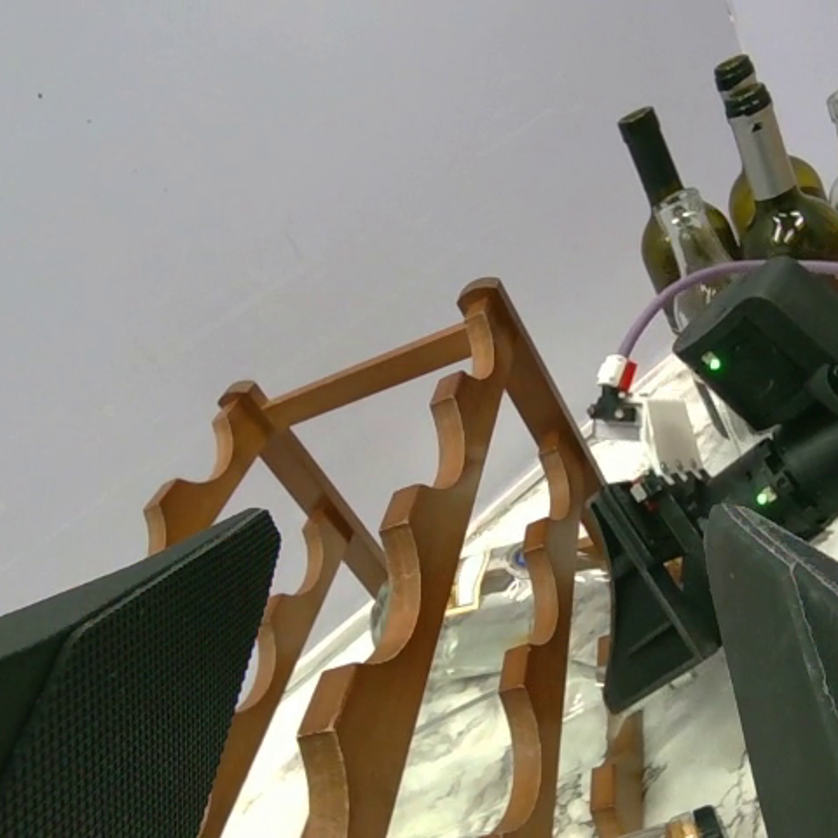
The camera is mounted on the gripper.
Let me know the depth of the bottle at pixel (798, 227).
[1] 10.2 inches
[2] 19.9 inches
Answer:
2
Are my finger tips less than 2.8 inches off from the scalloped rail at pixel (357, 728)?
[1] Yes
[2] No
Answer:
2
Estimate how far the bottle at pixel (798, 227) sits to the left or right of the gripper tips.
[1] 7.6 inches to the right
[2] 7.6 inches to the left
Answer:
1
